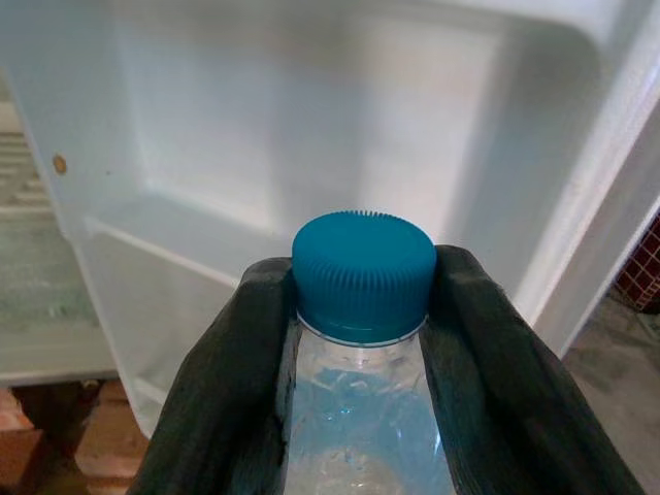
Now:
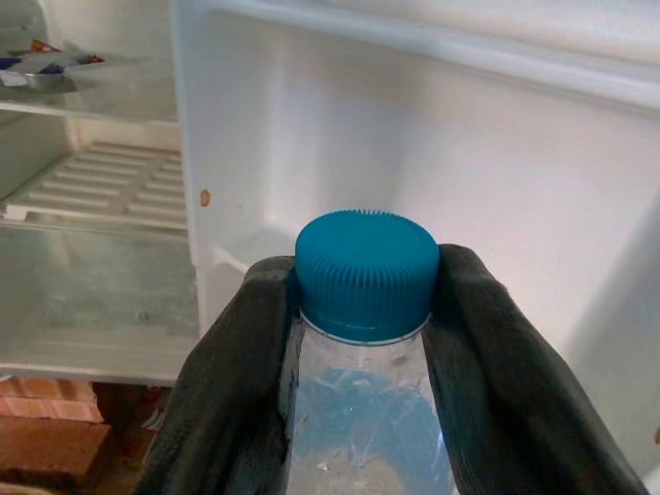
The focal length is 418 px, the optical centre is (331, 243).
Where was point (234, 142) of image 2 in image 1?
[83, 102]
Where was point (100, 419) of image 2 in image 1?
[29, 425]
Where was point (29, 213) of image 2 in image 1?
out of view
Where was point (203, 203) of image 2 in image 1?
[59, 170]
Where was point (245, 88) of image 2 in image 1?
[81, 41]
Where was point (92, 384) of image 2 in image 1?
[12, 390]
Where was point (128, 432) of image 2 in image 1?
[66, 433]
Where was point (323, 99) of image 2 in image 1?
[164, 46]
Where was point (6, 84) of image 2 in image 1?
out of view
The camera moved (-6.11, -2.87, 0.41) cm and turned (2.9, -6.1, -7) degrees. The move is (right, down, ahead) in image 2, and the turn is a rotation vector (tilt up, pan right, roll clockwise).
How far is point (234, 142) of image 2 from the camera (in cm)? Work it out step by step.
Same point in image 1: (83, 102)
Lens distortion: small
With the camera's turn undone = (83, 102) rotated by (-2.9, 6.1, 7) degrees = (159, 107)
Disparity in x = 159 − 234 = -75 px
Pixels from centre = 159 − 331 = -172 px
Depth = (focal length × move right − pixels from centre × move ahead) / disparity = (418 × (-6.11) − (-172) × 0.41) / (-75) = (-2553.98 − (-70.52)) / (-75) = -2483.46 / (-75) = 33.1 cm
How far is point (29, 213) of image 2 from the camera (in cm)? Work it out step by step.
Same point in image 1: out of view, so can't triangulate
Estimated depth ≈ 60.8 cm
